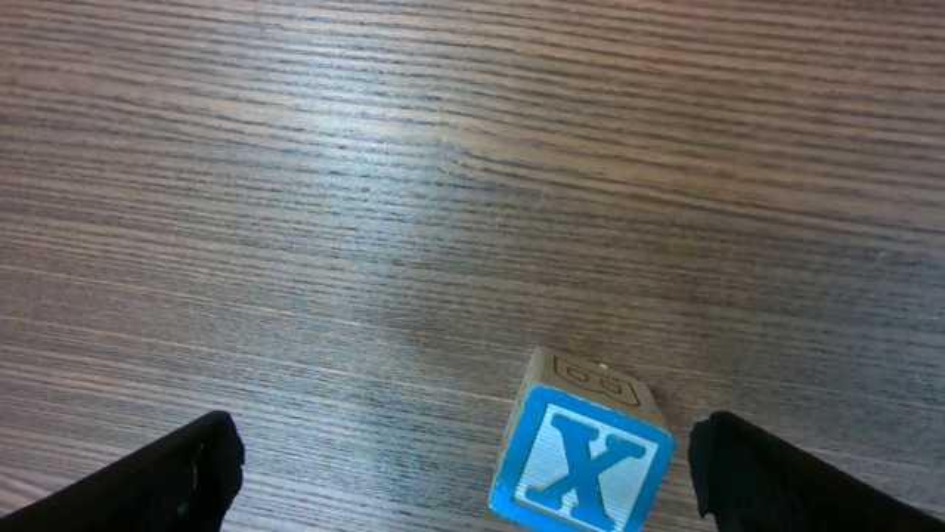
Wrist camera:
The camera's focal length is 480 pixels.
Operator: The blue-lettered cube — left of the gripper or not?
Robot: No
